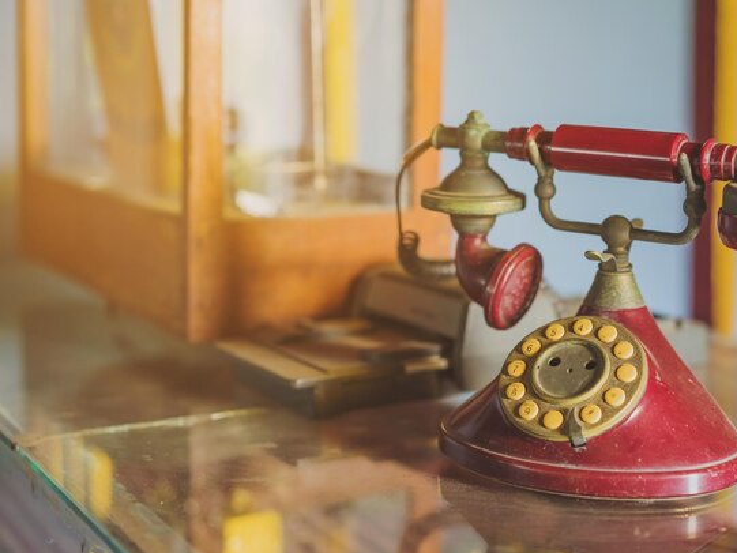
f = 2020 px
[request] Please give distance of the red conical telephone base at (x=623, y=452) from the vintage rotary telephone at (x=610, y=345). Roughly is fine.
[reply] 0.07 meters
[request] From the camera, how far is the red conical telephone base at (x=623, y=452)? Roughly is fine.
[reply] 1.15 meters
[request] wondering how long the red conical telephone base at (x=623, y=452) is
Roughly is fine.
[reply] 0.17 meters
